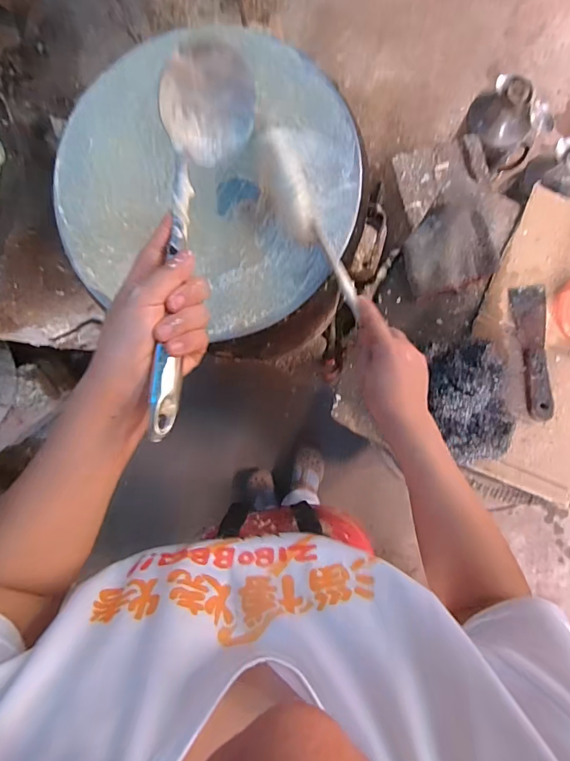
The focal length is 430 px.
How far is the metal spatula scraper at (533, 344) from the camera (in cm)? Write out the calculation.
Opposite edges: (527, 286), (536, 421)
True size: about 18.2 cm
Size in the image = sqrt((536 - 527)^2 + (421 - 286)^2) = 135 px
Distance from the camera = focal length * true size / size in the image = 430 * 18.2 / 135 = 58.0 cm
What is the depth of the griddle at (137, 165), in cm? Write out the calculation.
Opposite edges: (210, 25), (212, 342)
True size: about 37.7 cm
Size in the image = sqrt((212 - 210)^2 + (342 - 25)^2) = 317 px
Distance from the camera = focal length * true size / size in the image = 430 * 37.7 / 317 = 51.1 cm
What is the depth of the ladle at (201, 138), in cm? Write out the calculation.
Opposite edges: (183, 45), (171, 430)
True size: about 31.3 cm
Size in the image = sqrt((183 - 171)^2 + (430 - 45)^2) = 385 px
Distance from the camera = focal length * true size / size in the image = 430 * 31.3 / 385 = 35.0 cm
